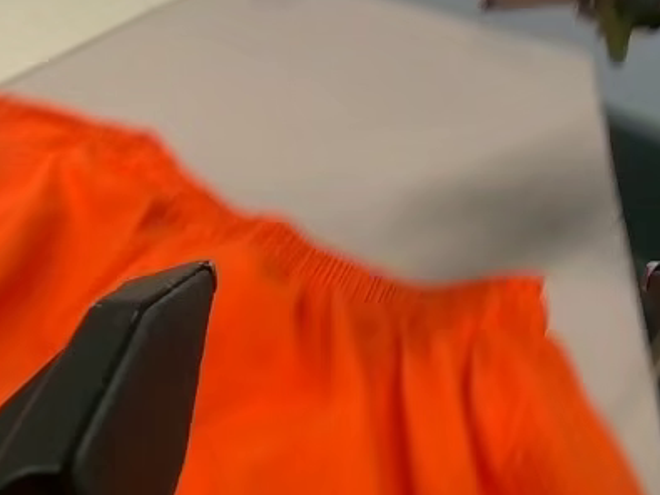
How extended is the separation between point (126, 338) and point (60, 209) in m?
0.20

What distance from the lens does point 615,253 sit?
1.113 feet

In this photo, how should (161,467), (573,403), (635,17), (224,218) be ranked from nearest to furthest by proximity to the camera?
(161,467) → (635,17) → (573,403) → (224,218)

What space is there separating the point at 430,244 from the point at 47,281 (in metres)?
0.17

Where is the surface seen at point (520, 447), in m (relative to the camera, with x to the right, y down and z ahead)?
(0.059, 0.062, 0.201)

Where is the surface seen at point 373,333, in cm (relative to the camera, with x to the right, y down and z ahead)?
(1.6, 3.2, 24.4)

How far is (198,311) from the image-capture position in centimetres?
9.8

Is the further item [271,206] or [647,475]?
[271,206]

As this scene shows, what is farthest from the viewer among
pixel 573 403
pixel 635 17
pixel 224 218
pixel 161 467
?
pixel 224 218

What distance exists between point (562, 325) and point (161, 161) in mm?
195

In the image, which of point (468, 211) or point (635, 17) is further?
point (468, 211)

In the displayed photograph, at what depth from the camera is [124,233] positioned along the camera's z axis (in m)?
0.26

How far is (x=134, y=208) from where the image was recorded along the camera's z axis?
265 millimetres

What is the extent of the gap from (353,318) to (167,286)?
6.32 inches

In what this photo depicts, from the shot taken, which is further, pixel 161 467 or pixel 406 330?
pixel 406 330

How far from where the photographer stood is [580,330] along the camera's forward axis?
0.937 feet

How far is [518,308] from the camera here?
0.828 feet

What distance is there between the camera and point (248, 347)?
0.22 metres

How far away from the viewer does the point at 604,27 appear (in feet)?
0.56

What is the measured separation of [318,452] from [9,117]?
0.731ft

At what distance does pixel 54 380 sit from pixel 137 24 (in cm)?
50.0

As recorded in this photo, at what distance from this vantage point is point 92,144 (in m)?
0.30

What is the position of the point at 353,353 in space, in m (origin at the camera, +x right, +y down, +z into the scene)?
(0.008, 0.036, 0.223)
